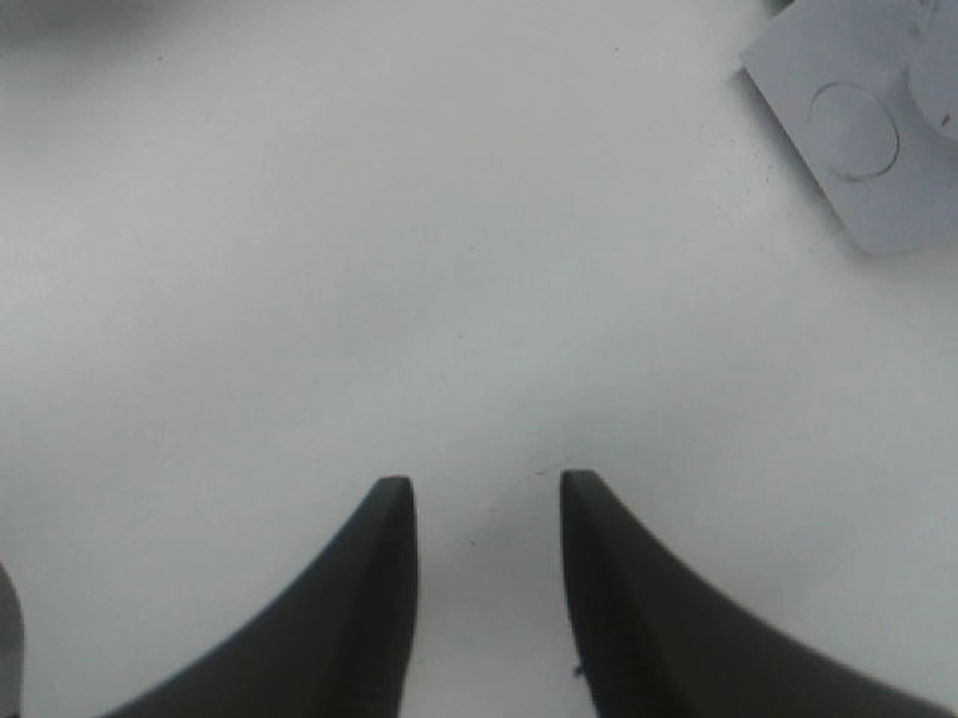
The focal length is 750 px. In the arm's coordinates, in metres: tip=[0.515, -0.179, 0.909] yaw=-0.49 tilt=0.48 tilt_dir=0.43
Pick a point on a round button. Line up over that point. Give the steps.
Round button: at (853, 130)
Spot straight below the gripper: (346, 428)
Offset right in the image ≈ 0.152 m
Offset up in the image ≈ 0.097 m
Image right, in the arm's axes = (cos(yaw), sin(yaw)) = (cos(-0.49), sin(-0.49)) = (0.882, -0.471)
Image up, in the arm's axes = (-sin(yaw), cos(yaw)) = (0.471, 0.882)
Move = offset right × image right + offset up × image up = 0.152 × (0.882, -0.471) + 0.097 × (0.471, 0.882) = (0.180, 0.014) m
Target = tip + move = (0.515, -0.179) + (0.180, 0.014) = (0.695, -0.165) m
Length of the move = √(0.180² + 0.014²) = 0.181 m
Lined up to begin with (within 0.02 m)? 0.181 ≥ 0.02, so no
